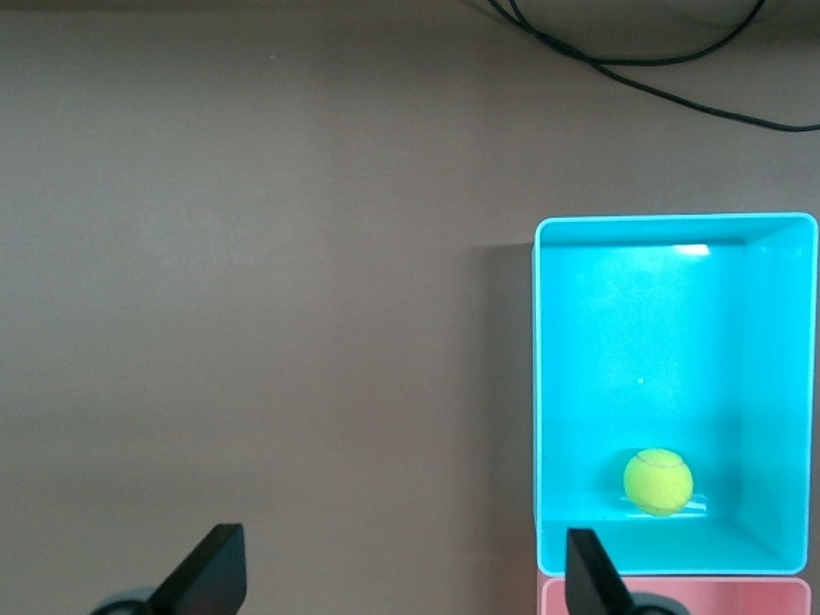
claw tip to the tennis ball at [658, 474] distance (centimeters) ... 43
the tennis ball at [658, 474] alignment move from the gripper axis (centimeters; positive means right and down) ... (22, 11)
